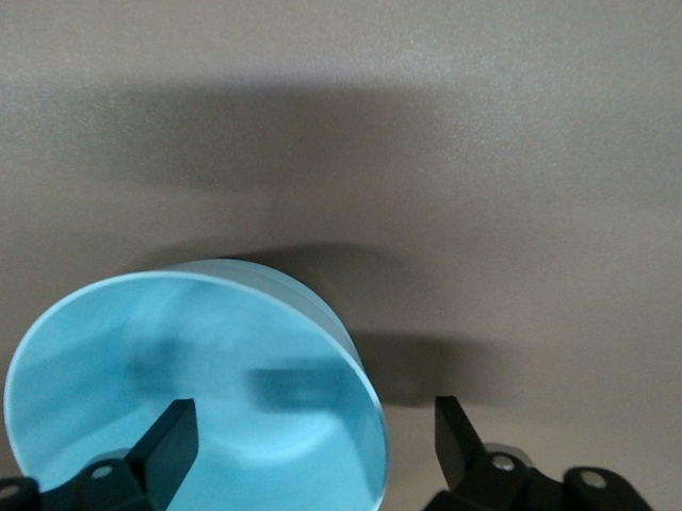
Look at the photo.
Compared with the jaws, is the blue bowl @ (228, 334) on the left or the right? Left
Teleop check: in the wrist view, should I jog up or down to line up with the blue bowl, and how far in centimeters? Up by 3.0 centimeters
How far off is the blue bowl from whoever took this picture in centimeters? About 15.8 centimeters
